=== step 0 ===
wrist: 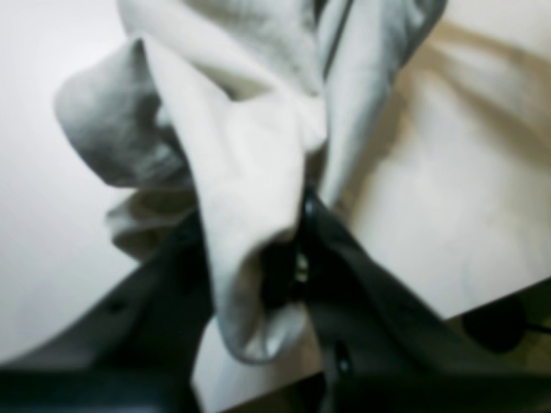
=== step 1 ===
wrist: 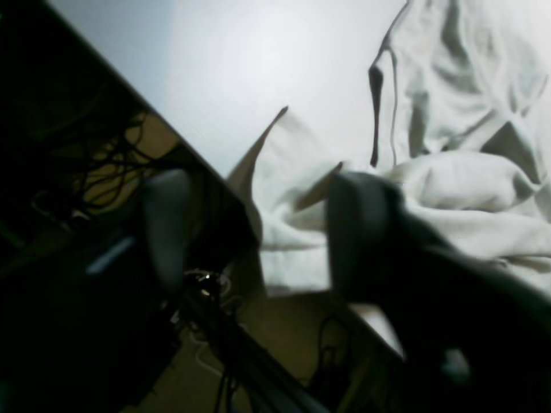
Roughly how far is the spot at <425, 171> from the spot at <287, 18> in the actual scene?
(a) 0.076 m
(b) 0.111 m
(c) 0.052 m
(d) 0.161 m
(d)
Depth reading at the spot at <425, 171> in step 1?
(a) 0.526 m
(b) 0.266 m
(b)
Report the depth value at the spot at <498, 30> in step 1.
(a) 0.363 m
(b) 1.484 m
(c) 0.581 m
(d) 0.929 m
(a)
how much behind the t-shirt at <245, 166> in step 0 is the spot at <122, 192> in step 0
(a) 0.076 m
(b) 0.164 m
(a)
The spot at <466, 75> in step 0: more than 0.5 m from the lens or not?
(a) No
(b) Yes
(a)
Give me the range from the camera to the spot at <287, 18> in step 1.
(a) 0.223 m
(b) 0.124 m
(a)
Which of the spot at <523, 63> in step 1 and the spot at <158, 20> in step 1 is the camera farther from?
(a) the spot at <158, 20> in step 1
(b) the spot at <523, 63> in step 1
(b)
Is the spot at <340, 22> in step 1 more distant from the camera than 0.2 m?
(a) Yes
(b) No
(a)
